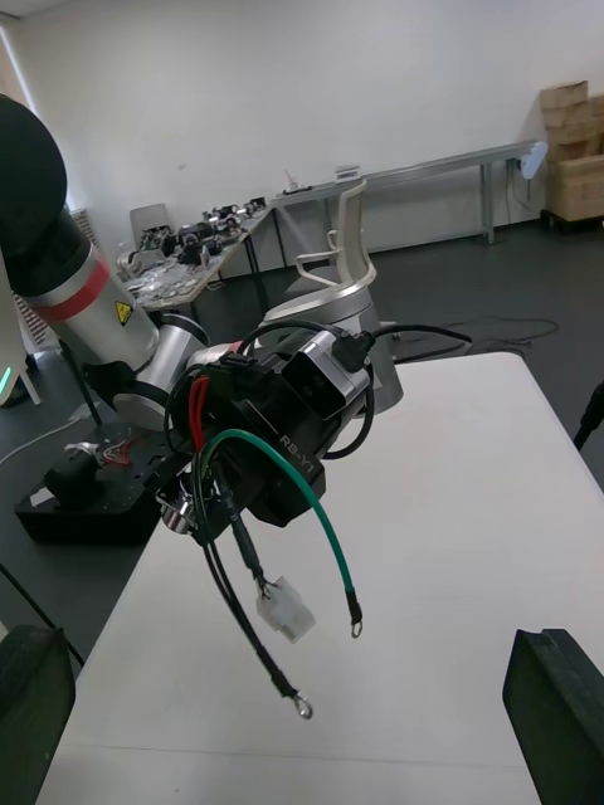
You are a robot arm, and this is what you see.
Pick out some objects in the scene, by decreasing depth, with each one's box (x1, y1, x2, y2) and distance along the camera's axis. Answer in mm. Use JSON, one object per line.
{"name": "long gray table", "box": [271, 140, 536, 244], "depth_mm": 4271}
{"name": "cardboard box", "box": [546, 141, 588, 164], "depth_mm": 4105}
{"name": "cardboard box", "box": [547, 118, 604, 146], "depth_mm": 4003}
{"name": "cardboard box", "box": [546, 156, 604, 221], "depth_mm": 3985}
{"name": "cardboard box", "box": [542, 102, 593, 130], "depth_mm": 3921}
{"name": "cardboard box", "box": [540, 80, 588, 111], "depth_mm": 3903}
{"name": "black robot base", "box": [15, 423, 170, 546], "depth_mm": 1901}
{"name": "white office chair", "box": [264, 181, 403, 413], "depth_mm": 430}

